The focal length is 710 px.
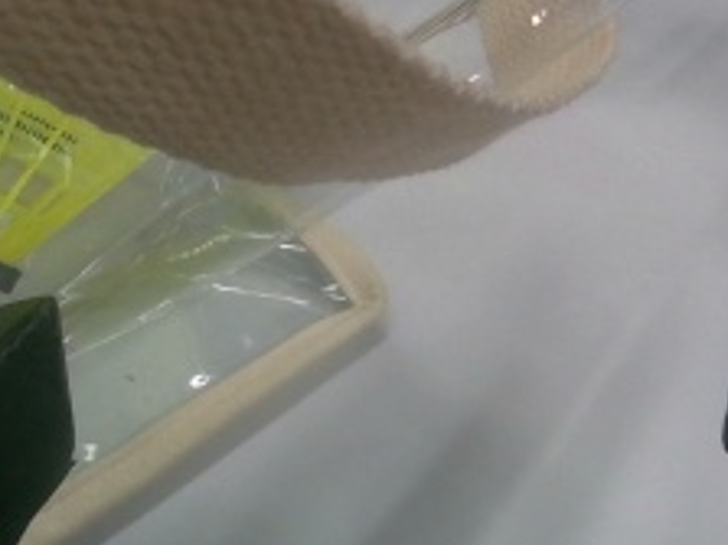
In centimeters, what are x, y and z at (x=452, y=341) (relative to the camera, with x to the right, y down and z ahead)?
(2.5, 1.9, 20.2)

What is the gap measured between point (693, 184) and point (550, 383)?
0.450 ft

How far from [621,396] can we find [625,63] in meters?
0.207

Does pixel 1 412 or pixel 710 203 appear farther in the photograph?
pixel 710 203

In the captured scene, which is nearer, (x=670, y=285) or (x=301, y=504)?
(x=301, y=504)

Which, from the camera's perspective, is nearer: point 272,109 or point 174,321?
point 272,109

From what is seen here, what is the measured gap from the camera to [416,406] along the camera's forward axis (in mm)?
184

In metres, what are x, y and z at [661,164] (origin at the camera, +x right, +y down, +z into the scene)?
(0.120, -0.044, 0.295)

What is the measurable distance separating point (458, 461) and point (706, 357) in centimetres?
9.7

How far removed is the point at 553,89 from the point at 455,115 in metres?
0.033

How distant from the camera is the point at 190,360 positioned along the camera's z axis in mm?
174

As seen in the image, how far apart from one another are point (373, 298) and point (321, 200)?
0.149 feet

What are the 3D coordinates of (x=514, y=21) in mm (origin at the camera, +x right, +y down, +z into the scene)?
(29, -49, 141)

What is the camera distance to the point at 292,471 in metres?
0.163

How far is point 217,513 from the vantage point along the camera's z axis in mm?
151

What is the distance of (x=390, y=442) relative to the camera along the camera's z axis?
174 mm

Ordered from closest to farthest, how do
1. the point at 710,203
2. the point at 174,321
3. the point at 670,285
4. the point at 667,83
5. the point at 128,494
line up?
1. the point at 128,494
2. the point at 174,321
3. the point at 670,285
4. the point at 710,203
5. the point at 667,83

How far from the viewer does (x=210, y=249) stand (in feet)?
0.645

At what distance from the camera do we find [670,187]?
0.285m

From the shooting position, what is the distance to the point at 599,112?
312 mm

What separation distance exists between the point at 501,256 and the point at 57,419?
0.559 ft

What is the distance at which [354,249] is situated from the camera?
0.695 feet

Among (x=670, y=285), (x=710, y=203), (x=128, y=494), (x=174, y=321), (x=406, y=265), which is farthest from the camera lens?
(x=710, y=203)
